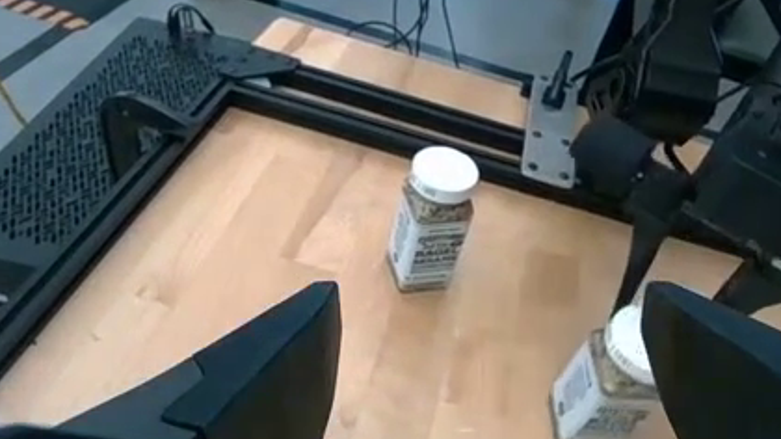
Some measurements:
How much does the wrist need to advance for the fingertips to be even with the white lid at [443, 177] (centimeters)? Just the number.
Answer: 28
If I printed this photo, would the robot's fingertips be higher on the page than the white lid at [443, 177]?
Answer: no
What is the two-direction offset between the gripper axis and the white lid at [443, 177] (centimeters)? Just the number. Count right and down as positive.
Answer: -1, 6
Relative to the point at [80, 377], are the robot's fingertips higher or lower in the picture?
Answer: higher
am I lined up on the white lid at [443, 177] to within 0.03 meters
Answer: no
